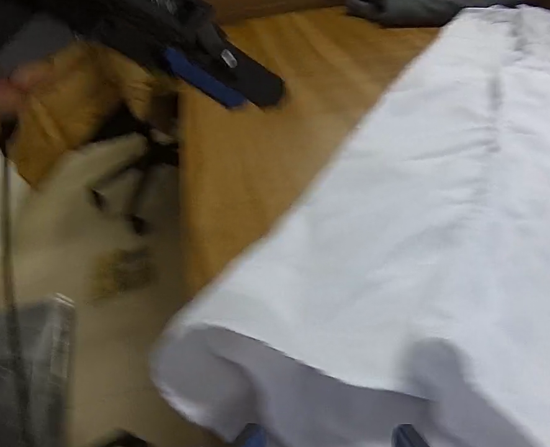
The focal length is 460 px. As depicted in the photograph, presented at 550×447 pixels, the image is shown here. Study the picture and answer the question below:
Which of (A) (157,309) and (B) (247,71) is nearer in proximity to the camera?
(B) (247,71)

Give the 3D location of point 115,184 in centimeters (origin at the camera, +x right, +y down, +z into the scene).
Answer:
(-67.2, -18.7, 189.4)

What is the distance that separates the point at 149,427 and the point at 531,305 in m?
1.033

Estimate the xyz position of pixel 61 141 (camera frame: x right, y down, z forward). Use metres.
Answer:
(-0.625, -0.263, 1.258)

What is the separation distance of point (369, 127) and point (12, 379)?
2.301 ft

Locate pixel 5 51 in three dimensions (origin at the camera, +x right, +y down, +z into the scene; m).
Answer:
(-0.122, -0.083, 0.175)

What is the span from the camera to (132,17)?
0.166 meters

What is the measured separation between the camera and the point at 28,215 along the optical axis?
1885mm

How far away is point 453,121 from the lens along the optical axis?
345 mm

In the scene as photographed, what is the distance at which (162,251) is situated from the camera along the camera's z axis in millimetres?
1516

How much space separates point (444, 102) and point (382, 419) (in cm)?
29.7

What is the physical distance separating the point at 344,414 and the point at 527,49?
1.612ft

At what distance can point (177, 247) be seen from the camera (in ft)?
4.986

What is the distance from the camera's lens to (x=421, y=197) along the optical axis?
0.919 feet

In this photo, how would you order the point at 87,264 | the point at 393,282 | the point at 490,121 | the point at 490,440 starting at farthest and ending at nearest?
the point at 87,264
the point at 490,121
the point at 393,282
the point at 490,440

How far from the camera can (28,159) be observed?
49.94 inches

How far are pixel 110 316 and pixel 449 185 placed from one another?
4.098ft

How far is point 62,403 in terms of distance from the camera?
67.2cm

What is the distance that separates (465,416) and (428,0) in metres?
0.668

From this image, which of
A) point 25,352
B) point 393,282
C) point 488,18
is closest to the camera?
point 393,282

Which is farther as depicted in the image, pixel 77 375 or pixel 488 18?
pixel 77 375

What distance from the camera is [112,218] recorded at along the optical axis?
1.720 m

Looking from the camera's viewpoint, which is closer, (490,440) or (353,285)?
(490,440)
